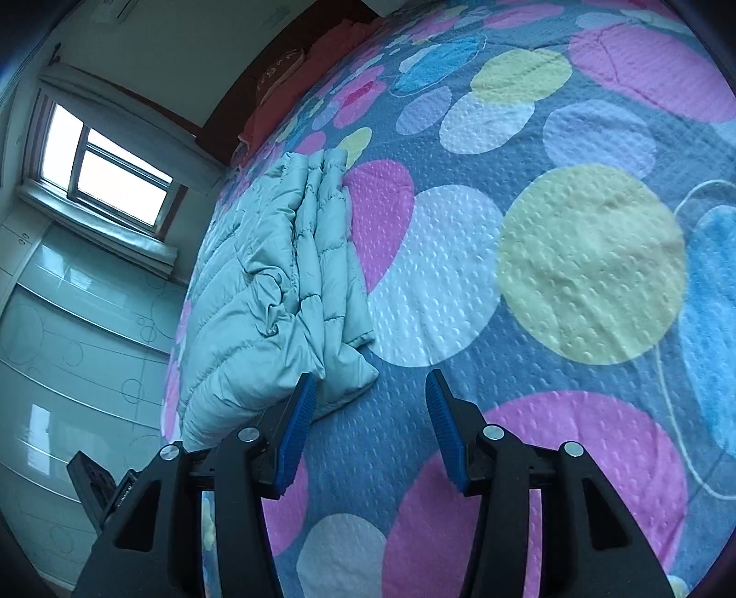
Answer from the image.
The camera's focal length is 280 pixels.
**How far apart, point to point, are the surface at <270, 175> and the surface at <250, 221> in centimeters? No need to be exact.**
Somewhere around 6 centimeters.

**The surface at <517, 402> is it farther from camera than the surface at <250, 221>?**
No.

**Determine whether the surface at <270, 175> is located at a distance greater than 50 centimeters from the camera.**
No.

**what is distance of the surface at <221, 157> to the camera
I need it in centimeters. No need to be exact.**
148 centimeters or so.

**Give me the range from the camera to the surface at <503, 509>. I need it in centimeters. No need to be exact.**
It's roughly 5 centimeters from the lens.

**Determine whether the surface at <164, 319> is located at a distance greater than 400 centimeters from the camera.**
No.

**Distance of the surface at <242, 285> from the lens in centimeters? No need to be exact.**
Depth: 18 centimeters.

